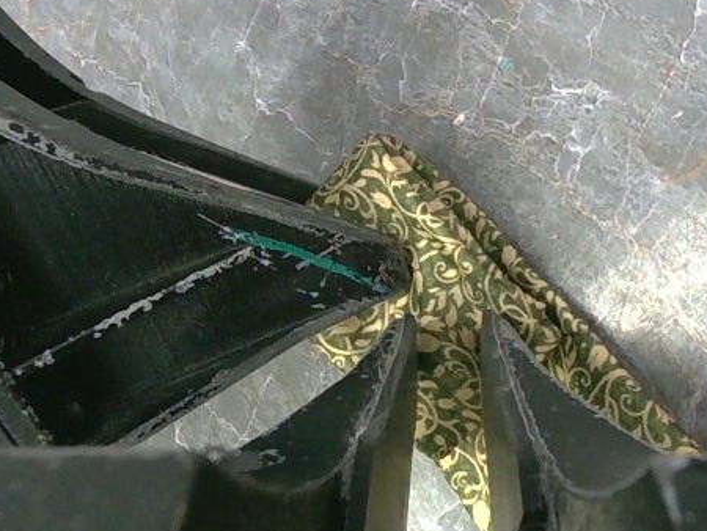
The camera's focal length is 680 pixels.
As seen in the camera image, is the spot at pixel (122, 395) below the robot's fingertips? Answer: Yes.
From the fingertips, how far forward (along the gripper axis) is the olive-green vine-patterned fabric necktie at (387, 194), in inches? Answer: Roughly 1.3 in.
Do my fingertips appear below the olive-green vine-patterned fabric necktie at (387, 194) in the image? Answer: Yes.
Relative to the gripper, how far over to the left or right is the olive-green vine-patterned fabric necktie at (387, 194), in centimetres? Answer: Left by 1.5 cm.
